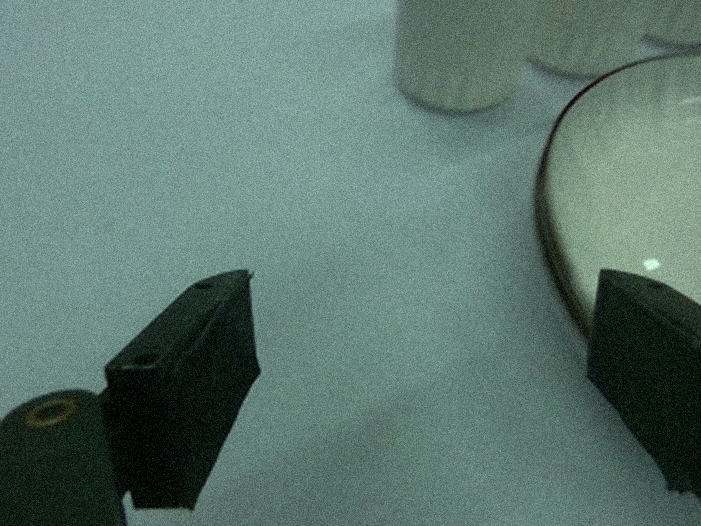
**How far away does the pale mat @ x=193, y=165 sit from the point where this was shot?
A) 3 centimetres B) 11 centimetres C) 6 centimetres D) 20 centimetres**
D

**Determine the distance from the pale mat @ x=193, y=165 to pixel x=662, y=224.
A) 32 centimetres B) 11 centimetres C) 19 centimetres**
C

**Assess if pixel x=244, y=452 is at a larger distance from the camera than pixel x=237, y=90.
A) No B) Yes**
A

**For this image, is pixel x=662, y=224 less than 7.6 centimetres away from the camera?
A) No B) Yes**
A

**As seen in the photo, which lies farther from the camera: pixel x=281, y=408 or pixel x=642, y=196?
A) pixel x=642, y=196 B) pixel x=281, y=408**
A

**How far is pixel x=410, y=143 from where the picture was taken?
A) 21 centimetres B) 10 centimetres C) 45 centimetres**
A

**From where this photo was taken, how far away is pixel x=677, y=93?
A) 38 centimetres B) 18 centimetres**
B

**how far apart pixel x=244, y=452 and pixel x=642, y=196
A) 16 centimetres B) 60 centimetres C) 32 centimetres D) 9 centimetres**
A

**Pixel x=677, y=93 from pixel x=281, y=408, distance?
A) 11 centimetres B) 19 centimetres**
B

